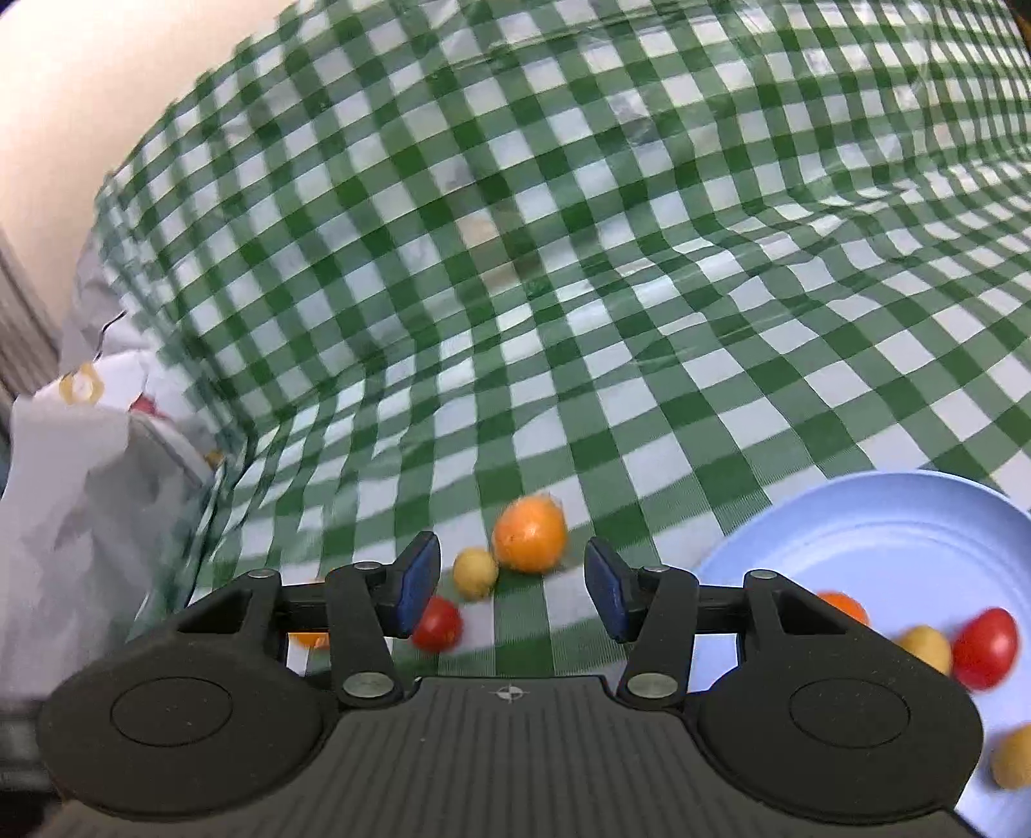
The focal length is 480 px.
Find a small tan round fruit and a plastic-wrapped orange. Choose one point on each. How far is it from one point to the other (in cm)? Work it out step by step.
Small tan round fruit: pixel (474, 571), depth ≈ 24.4 cm
Plastic-wrapped orange: pixel (531, 534), depth ≈ 23.6 cm
Offset across the image ≈ 3.7 cm
Depth offset = 24.4 - 23.6 = 0.8 cm
Distance = √(offset across the image² + depth offset²) = √(3.7² + 0.8²) = 3.8 cm
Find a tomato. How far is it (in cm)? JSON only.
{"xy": [438, 630], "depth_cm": 22.5}
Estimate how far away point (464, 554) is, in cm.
25.1
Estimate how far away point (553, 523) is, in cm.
23.8
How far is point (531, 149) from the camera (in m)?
0.40
